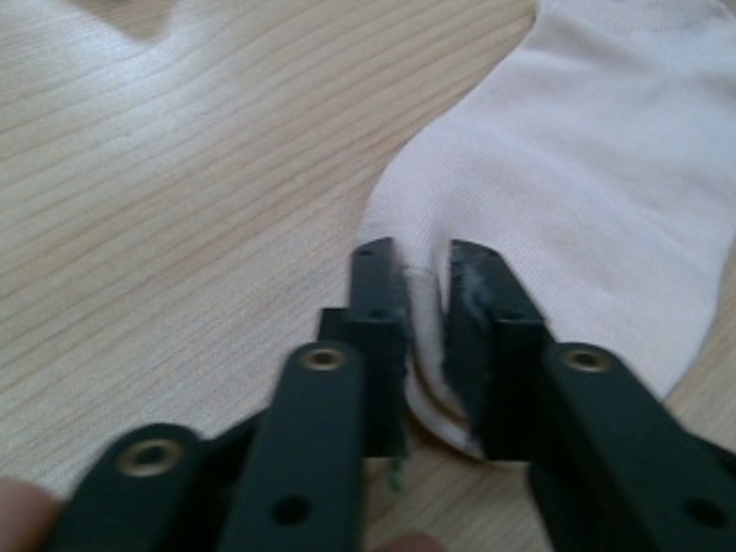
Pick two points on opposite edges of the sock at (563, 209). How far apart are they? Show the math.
True size: about 8.1 cm
Edges: (425, 129), (715, 298)
Size in pixels = sqrt((715 - 425)^2 + (298 - 129)^2) = 336 px
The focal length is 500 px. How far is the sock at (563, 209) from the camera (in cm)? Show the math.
Depth = focal length * true size / size in pixels = 500 * 8.1 / 336 = 12.1 cm
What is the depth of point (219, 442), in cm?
6.6
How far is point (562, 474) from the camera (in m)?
0.068
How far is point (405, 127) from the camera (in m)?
0.142
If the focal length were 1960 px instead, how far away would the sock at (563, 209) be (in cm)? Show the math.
Depth = focal length * true size / size in pixels = 1960 * 8.1 / 336 = 47.2 cm
